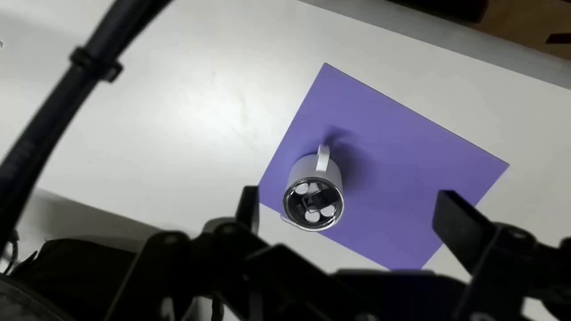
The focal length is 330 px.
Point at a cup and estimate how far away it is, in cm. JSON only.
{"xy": [314, 203], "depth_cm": 46.1}
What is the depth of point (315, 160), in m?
0.499
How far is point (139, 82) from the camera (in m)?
0.521
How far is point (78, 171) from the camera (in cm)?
59.6
